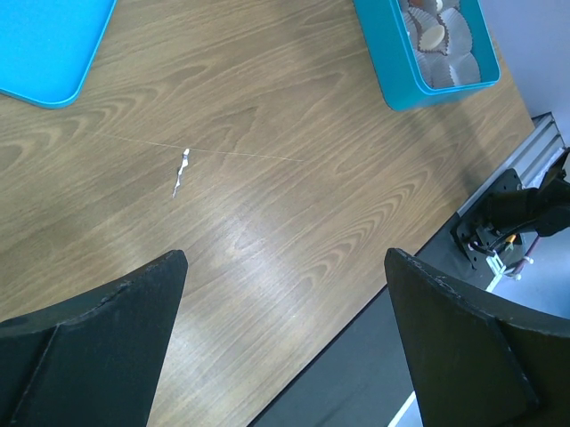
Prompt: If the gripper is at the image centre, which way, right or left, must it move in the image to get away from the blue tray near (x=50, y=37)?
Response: right

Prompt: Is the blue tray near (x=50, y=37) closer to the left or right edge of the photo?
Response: left

